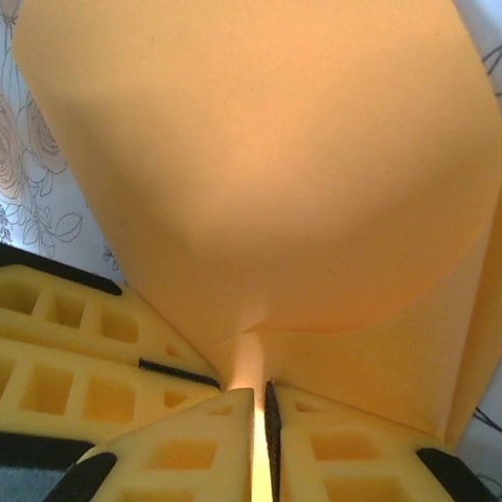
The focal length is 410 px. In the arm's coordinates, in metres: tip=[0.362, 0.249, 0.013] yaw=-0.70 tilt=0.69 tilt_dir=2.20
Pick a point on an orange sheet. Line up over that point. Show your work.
Orange sheet: at (268, 178)
Going straight down, the gripper lands at: (265, 406)
Gap right in the image ≈ 0.001 m
Gap up in the image ≈ 0.052 m
Image right, in the arm's axes = (cos(yaw), sin(yaw)) = (cos(-0.70), sin(-0.70)) = (0.765, -0.644)
Image up, in the arm's axes = (-sin(yaw), cos(yaw)) = (0.644, 0.765)
Move = gap right * image right + gap up * image up = 0.001 * (0.765, -0.644) + 0.052 * (0.644, 0.765) = (0.034, 0.039) m
Goal = tip + move = (0.362, 0.249) + (0.034, 0.039) = (0.396, 0.288) m
Distance to move = sqrt(0.034^2 + 0.039^2) = 0.052 m
Lined up already (within 0.02 m)? 0.052 >= 0.02, so no
